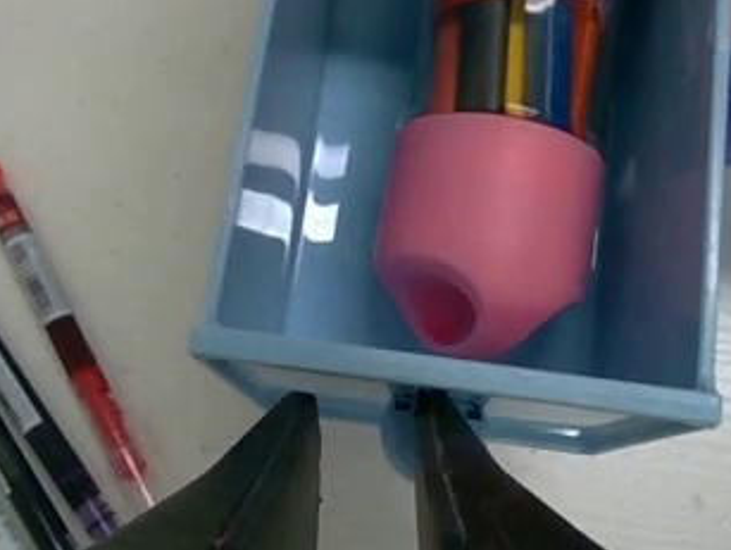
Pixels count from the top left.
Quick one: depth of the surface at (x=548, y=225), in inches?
The depth is 6.6 in.

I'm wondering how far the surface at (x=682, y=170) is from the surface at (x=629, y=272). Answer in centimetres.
I'd say 2.5 cm.

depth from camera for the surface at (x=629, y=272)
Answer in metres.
It's roughly 0.169 m from the lens.

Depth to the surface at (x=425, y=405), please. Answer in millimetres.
143 mm.

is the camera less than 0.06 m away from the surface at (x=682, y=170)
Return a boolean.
False

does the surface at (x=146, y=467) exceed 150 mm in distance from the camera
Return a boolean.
True

